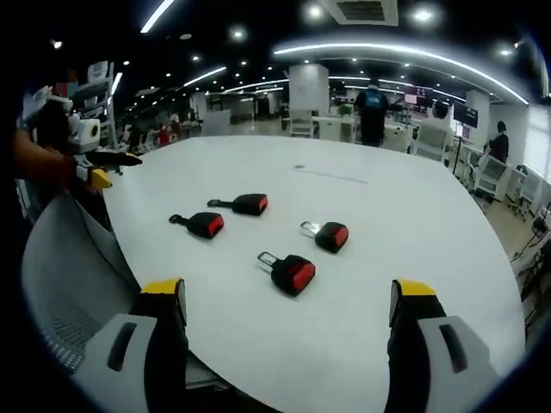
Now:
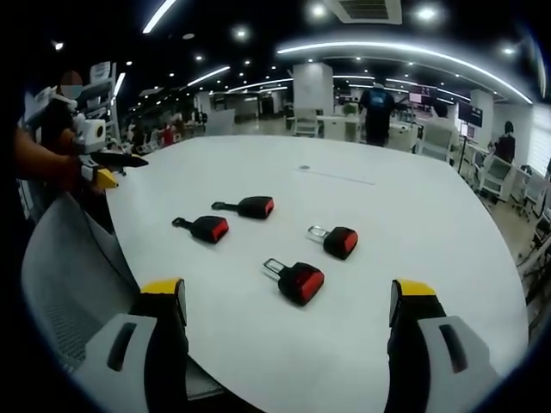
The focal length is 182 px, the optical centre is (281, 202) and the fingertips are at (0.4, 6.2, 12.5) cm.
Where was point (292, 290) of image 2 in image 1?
[284, 281]
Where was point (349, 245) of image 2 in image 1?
[340, 239]
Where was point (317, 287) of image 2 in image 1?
[308, 278]
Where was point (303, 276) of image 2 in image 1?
[295, 267]
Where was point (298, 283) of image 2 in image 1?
[290, 274]
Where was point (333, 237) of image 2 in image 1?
[324, 232]
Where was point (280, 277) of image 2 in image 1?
[273, 269]
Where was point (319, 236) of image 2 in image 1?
[311, 231]
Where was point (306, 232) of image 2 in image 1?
[298, 227]
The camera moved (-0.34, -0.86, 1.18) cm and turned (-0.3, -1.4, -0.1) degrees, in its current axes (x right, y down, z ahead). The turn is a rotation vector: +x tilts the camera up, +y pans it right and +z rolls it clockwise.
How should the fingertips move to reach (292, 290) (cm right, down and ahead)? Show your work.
In image 1: (284, 281)
Lens distortion: too large to triangulate
Estimated depth ≈ 20.7 cm
Right of the camera ≈ 1.3 cm
Down from the camera ≈ 11.0 cm
From the fingertips = (right, down, depth) − fingertips = (1.3, 11.0, 20.7) − (0.4, 6.2, 12.5) = (0.9, 4.8, 8.2) cm
Between the fingers? no
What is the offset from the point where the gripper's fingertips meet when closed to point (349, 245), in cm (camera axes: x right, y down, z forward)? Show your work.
In image 1: (340, 239)
Lens distortion: small
With the camera's turn undone = (340, 239) rotated by (0.3, 1.4, 0.1) degrees = (345, 238)
Disparity in y = 238 − 245 = -7 px, too small to triangulate
Estimated depth ≈ 27.2 cm
Right of the camera ≈ 11.0 cm
Down from the camera ≈ 7.0 cm
From the fingertips = (right, down, depth) − fingertips = (11.0, 7.0, 27.2) − (0.4, 6.2, 12.5) = (10.6, 0.8, 14.7) cm
Between the fingers? no
